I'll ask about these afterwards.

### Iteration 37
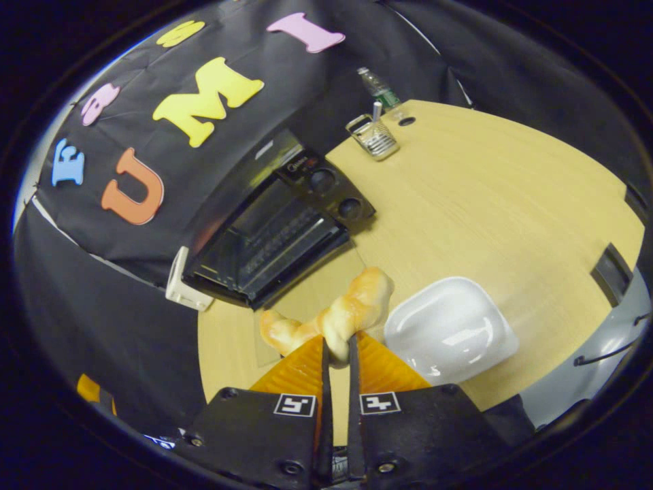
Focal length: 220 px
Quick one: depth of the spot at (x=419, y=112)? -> 48.6 centimeters.
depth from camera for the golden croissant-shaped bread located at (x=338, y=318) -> 13.0 centimeters.
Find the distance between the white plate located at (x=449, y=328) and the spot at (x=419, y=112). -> 63.9 centimeters.
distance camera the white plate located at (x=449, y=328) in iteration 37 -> 21.0 centimeters.

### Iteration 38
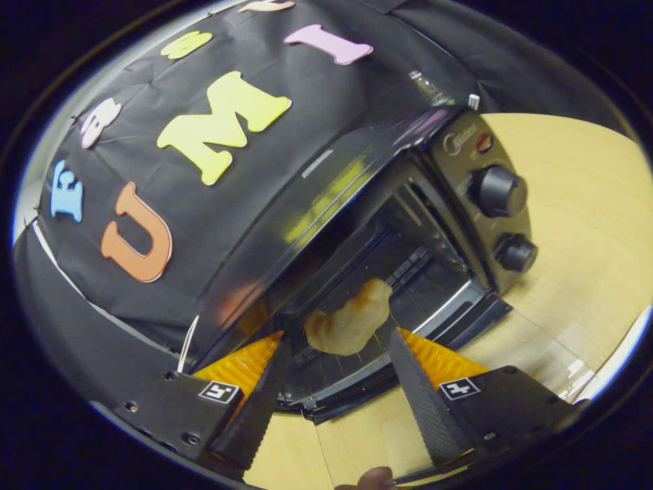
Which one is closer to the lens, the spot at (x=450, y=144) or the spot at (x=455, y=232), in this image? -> The spot at (x=450, y=144).
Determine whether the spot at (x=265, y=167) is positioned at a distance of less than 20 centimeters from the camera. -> No.
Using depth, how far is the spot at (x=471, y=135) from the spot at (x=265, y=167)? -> 52.4 centimeters.
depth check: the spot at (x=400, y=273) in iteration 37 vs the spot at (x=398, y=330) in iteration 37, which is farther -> The spot at (x=400, y=273) in iteration 37.
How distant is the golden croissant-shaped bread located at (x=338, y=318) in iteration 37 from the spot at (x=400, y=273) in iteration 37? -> 19.6 centimeters.
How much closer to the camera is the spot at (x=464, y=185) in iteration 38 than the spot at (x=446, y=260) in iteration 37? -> 16.2 centimeters.
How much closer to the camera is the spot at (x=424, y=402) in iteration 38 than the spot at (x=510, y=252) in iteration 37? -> 14.5 centimeters.
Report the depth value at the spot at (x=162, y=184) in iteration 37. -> 62.2 centimeters.
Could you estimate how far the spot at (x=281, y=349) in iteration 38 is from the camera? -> 11.6 centimeters.
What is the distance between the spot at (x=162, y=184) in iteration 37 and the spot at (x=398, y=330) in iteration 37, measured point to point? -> 90.5 centimeters.
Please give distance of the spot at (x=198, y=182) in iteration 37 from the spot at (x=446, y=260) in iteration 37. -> 81.5 centimeters.
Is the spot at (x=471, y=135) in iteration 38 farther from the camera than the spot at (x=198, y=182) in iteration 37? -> No.
